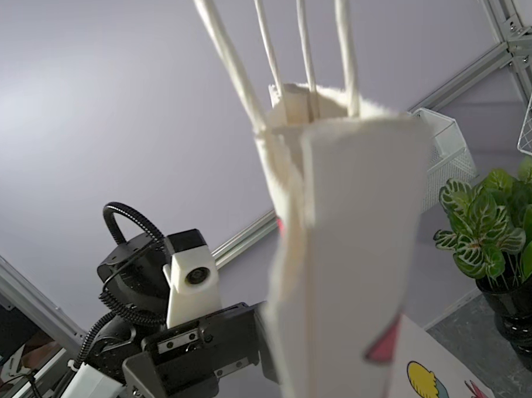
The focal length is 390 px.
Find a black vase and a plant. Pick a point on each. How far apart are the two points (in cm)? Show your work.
Black vase: pixel (531, 324), depth ~ 59.1 cm
Plant: pixel (496, 241), depth ~ 52.5 cm
Difference in the image plane ~ 14.3 cm
Depth difference = 59.1 - 52.5 = 6.6 cm
Distance = sqrt(difference in the image plane**2 + depth difference**2) = sqrt(14.3**2 + 6.6**2) = 15.7 cm
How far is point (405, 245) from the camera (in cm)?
7.1
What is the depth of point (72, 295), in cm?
80.2
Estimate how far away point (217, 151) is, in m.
0.739
